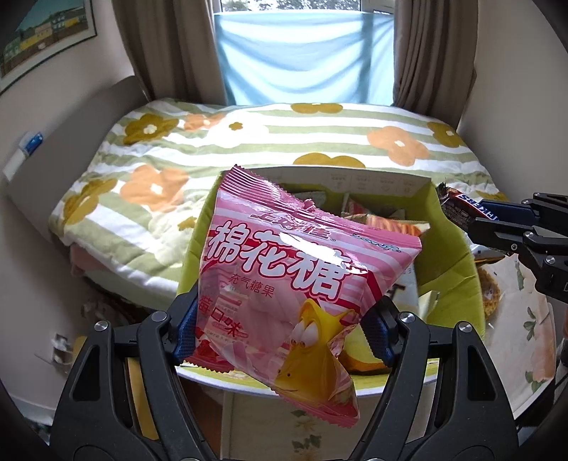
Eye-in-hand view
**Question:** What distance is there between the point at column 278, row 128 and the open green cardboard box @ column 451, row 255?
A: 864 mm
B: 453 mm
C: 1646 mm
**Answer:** A

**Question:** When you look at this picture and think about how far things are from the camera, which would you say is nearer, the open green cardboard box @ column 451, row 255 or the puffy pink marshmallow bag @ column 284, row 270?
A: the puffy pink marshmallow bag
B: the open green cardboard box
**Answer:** A

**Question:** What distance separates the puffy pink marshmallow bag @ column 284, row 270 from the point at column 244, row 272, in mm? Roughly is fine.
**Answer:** 16 mm

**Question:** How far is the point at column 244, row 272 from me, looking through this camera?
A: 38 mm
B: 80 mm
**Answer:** B

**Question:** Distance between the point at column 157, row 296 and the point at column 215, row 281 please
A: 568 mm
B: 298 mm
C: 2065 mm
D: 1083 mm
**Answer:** A

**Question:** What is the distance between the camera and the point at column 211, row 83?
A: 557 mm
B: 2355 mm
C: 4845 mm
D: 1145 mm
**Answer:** D

